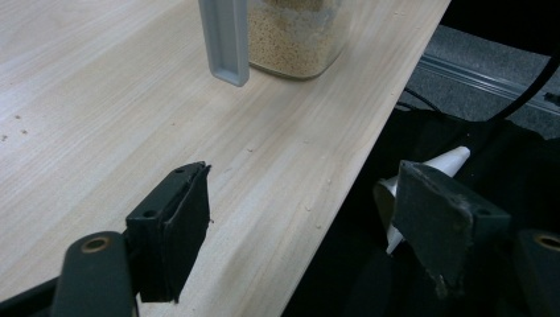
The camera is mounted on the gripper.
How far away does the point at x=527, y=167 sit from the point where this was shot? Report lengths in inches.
9.8 in.

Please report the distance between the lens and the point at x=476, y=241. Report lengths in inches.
2.6 in.

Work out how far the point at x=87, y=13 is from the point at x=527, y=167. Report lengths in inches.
15.4 in.

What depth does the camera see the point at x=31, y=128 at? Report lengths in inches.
6.5 in.

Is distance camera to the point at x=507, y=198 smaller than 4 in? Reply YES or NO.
NO.

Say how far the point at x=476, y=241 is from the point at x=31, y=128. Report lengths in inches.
8.6 in.

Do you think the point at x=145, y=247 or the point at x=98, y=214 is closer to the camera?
The point at x=145, y=247.

